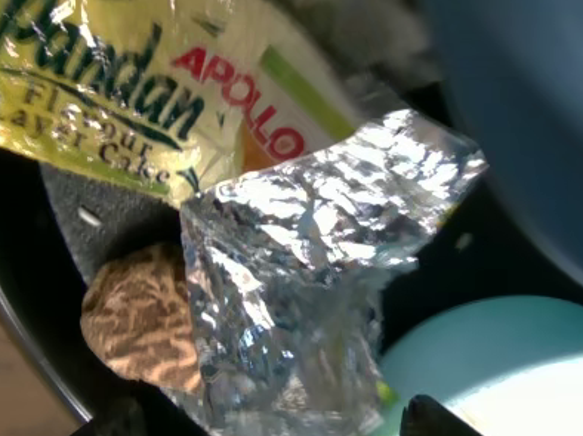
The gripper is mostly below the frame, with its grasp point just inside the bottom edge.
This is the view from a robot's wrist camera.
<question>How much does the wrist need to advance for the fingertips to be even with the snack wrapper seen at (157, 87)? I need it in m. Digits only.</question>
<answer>0.028</answer>
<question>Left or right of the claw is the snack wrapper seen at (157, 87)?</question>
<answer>left</answer>
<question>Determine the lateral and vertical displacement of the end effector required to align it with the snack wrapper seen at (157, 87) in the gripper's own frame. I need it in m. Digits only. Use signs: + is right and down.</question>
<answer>[-0.022, -0.060]</answer>
